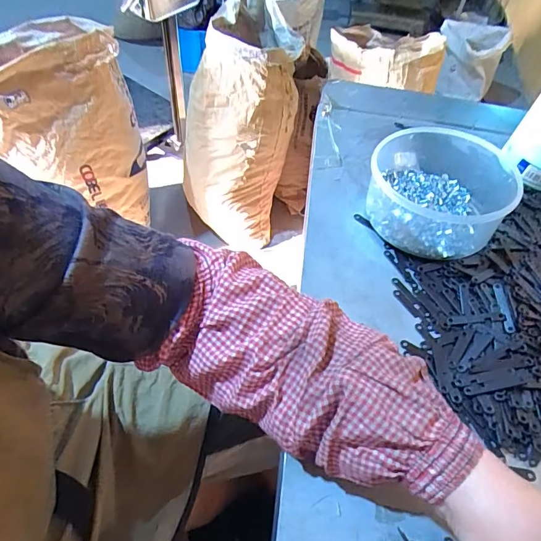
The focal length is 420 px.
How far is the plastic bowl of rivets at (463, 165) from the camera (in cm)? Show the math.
Endpoints: (366, 193), (523, 192)
Real span ~ 17.3 cm
Span in pixels = sqrt((523 - 366)**2 + (193 - 192)**2) = 157 px
Depth = focal length * real span / span in pixels = 420 * 17.3 / 157 = 46.3 cm
